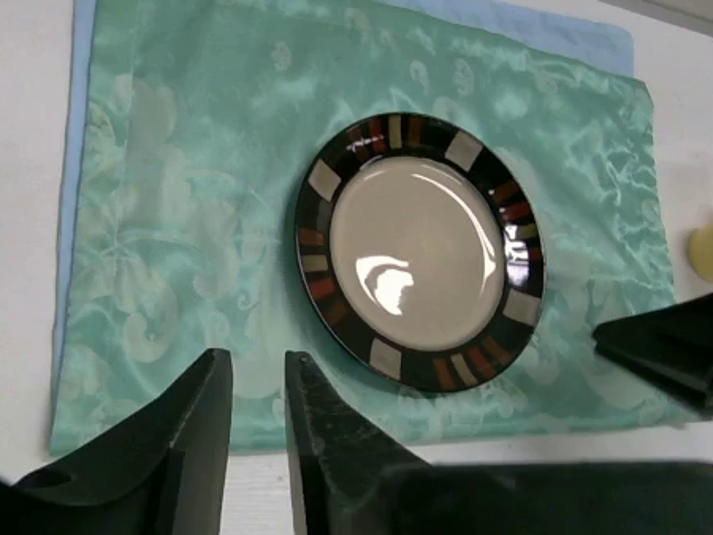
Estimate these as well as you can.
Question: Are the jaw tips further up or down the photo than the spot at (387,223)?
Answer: down

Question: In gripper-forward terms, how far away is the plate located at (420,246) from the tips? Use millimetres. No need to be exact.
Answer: 258

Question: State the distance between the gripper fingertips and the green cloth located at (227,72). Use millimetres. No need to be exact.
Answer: 373

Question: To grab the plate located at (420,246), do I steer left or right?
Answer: right

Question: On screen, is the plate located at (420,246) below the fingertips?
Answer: no

